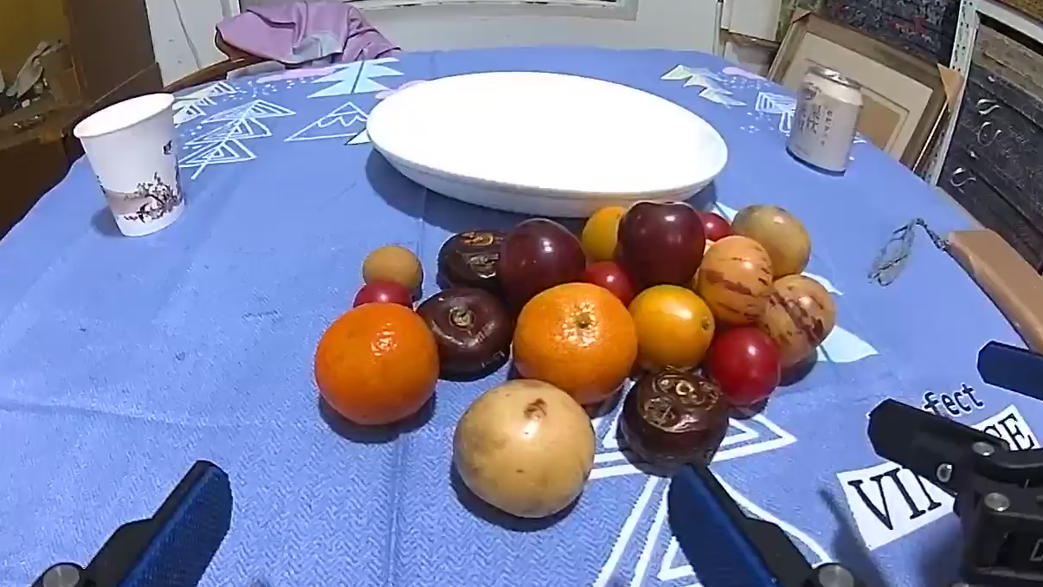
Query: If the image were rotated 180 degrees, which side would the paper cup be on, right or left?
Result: right
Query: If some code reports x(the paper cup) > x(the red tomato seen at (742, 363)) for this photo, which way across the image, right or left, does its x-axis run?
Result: left
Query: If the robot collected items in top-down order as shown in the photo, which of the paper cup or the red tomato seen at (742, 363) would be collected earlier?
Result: the paper cup
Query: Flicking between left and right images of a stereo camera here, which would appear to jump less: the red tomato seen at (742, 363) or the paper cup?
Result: the paper cup
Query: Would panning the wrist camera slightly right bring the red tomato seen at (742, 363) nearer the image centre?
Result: yes
